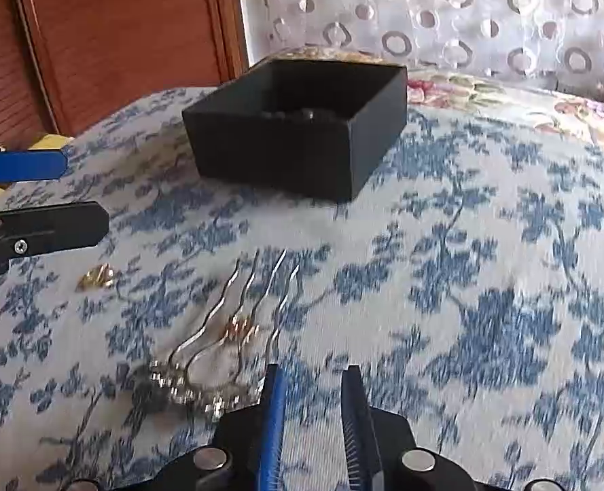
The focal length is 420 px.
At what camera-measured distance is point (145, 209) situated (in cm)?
29.2

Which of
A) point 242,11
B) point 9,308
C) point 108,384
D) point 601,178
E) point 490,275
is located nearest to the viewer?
point 108,384

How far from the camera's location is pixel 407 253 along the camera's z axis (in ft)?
0.736

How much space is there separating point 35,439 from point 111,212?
0.183m

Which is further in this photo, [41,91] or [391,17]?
[391,17]

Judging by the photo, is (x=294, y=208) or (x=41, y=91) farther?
(x=41, y=91)

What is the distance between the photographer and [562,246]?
21.4cm

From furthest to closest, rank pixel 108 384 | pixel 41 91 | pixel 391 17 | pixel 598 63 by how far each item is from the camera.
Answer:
1. pixel 391 17
2. pixel 598 63
3. pixel 41 91
4. pixel 108 384

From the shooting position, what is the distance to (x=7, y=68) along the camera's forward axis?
732 mm

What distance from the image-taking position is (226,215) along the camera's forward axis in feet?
0.891

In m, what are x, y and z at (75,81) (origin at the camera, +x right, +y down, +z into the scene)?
(-0.577, -0.429, 0.902)

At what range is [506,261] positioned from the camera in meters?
0.211

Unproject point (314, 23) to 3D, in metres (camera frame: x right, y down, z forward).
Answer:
(0.064, -1.236, 2.094)

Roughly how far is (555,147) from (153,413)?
0.354 metres

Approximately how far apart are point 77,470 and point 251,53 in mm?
2568

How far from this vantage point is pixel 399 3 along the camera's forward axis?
72.26 inches

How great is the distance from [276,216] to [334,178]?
1.70 inches

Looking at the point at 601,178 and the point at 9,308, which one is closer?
the point at 9,308

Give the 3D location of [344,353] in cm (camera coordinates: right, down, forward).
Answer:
(1.9, 4.8, 18.0)

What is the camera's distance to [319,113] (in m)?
0.345

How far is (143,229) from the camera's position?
0.898ft

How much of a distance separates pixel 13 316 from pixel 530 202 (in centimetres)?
34.9

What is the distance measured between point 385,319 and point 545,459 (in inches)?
3.84
